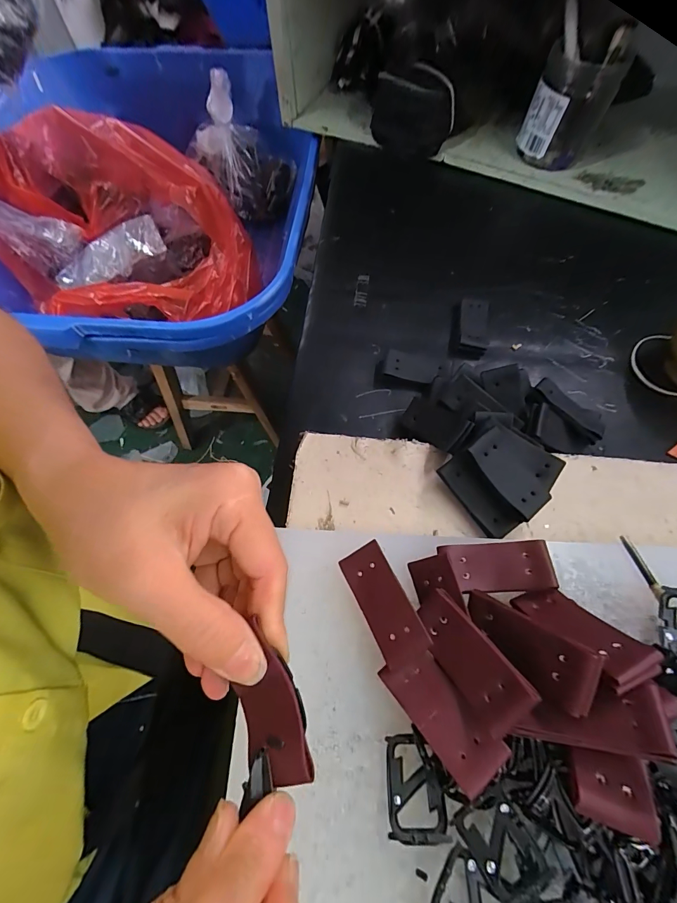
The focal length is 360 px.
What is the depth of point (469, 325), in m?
0.35
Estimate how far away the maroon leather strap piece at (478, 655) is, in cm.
18.3
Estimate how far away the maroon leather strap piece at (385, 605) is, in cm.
20.5
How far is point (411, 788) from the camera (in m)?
0.17
